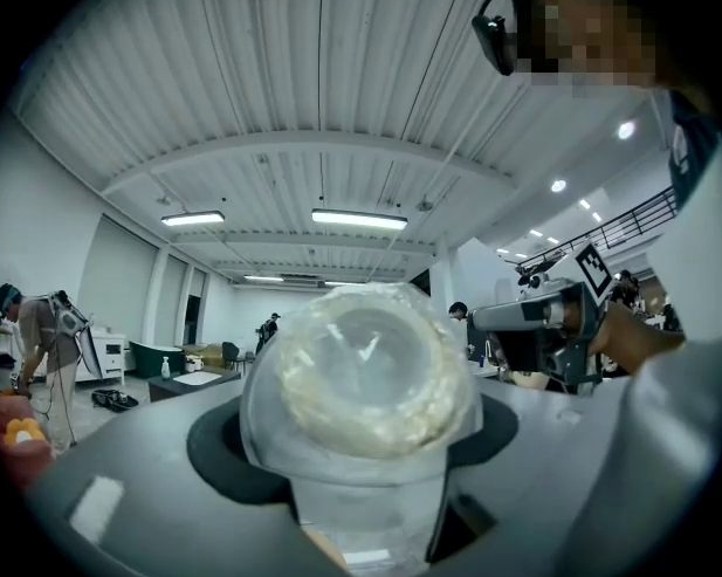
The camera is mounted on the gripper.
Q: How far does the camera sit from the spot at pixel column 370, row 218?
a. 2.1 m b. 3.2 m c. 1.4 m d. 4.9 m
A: a. 2.1 m
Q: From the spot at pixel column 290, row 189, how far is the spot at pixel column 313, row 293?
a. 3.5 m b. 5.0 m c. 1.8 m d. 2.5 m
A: a. 3.5 m
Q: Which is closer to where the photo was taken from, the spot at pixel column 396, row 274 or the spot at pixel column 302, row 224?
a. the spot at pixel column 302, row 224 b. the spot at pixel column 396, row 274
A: a. the spot at pixel column 302, row 224
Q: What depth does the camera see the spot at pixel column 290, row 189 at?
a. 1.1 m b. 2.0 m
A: b. 2.0 m
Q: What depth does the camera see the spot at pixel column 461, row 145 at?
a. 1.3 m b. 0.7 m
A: a. 1.3 m
